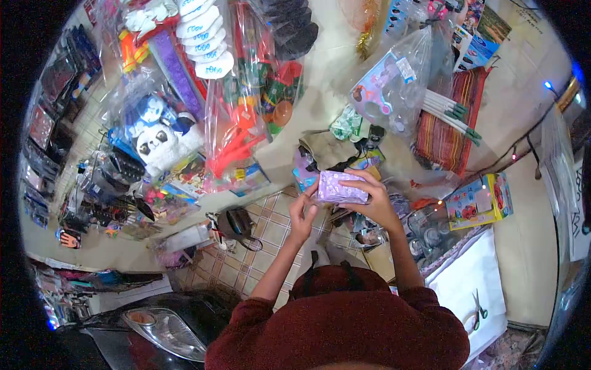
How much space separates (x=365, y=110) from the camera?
52.5 centimetres

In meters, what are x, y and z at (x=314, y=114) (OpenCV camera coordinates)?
(0.030, -0.315, 0.827)

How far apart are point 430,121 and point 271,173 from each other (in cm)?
105.5

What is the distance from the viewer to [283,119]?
0.53m

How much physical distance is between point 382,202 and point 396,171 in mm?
626

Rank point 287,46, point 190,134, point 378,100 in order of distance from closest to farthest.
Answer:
point 287,46, point 190,134, point 378,100

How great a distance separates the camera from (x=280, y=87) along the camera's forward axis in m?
0.43

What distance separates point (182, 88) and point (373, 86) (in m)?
0.49

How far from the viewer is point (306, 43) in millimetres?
357

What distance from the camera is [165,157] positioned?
1.288 feet

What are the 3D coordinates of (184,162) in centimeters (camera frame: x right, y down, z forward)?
(-48.7, -8.0, 62.9)

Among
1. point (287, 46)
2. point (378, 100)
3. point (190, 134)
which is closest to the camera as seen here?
point (287, 46)

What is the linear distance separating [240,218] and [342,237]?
785 millimetres

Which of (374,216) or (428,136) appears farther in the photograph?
(428,136)

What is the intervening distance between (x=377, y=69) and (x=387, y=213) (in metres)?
0.36

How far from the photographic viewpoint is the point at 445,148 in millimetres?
388

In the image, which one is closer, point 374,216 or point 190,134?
point 374,216

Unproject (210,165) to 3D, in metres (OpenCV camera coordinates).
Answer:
(-0.263, -0.048, 0.464)

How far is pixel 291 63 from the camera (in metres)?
0.39

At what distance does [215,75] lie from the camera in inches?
12.01

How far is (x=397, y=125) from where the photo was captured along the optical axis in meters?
0.49

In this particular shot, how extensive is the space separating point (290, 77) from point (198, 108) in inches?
9.69
